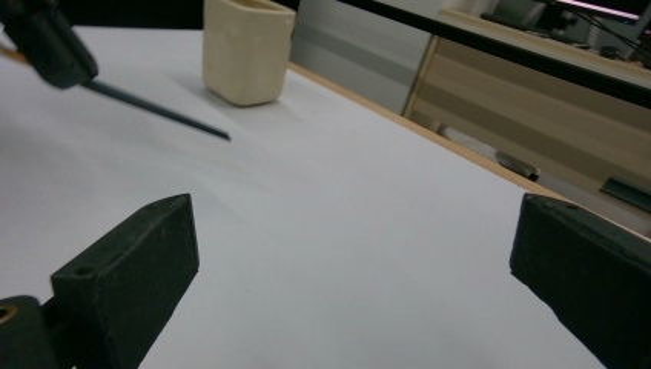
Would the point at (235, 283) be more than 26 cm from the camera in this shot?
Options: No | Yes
No

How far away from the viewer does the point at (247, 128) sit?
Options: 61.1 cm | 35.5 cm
35.5 cm

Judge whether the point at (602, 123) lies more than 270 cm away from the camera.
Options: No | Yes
No

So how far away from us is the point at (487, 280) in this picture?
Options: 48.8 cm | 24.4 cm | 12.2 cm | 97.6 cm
24.4 cm

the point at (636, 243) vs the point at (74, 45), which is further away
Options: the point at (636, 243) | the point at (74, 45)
the point at (74, 45)

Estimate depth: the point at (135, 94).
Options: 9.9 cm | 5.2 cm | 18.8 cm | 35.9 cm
35.9 cm

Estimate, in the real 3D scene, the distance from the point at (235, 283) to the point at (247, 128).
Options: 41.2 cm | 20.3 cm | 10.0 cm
20.3 cm

